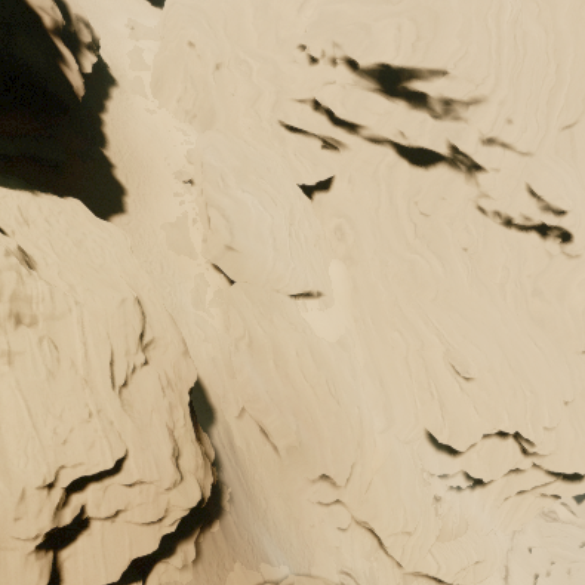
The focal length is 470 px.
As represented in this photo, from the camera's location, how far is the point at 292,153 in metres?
39.1

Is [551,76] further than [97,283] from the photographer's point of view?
Yes

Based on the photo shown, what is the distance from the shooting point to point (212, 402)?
28.9 meters

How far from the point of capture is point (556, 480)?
136 ft

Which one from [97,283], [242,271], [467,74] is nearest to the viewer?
[97,283]

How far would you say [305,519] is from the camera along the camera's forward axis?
3077 cm

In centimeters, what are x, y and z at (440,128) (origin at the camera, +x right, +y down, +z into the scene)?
(1074, -1222, 3678)

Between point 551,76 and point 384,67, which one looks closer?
point 384,67

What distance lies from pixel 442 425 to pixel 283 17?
3472cm

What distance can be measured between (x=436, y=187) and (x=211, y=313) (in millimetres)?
20976

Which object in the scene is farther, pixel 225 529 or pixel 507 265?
pixel 507 265

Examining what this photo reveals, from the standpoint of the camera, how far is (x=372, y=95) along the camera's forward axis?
3638cm

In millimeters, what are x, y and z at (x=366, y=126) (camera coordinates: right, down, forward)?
(5491, -12845, 37613)

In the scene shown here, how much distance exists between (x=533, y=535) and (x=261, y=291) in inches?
1977

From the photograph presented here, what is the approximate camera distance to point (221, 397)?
29469 mm

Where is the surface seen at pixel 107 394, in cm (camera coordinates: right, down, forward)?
(-668, 366, 1629)

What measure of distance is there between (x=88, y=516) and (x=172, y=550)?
6.83 metres

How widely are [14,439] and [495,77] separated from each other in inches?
1419

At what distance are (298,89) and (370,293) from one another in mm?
17379

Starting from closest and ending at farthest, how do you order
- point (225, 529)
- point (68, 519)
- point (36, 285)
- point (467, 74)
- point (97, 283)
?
point (68, 519) → point (36, 285) → point (97, 283) → point (225, 529) → point (467, 74)

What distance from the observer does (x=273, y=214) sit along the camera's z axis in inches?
1288

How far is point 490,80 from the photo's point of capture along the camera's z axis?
113 ft

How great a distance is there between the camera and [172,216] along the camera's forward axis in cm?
3346
